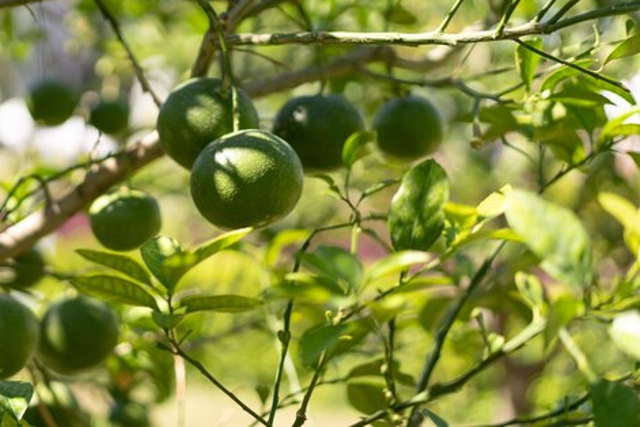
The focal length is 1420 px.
The length of the green leaf seen at column 552, row 237 is about 0.051 m.
Edge to edge, the shaded leaf seen at column 419, row 207 spans 0.030 m.
A grasp on the unripe citrus fruit seen at column 246, row 180 requires a jaw opening of about 0.064 m.
The estimate for the length of the shaded leaf seen at column 419, row 207 is 0.051 m.
Between the unripe citrus fruit seen at column 246, row 180 and the green leaf seen at column 552, row 237, the nearer to the camera turns out to be the green leaf.
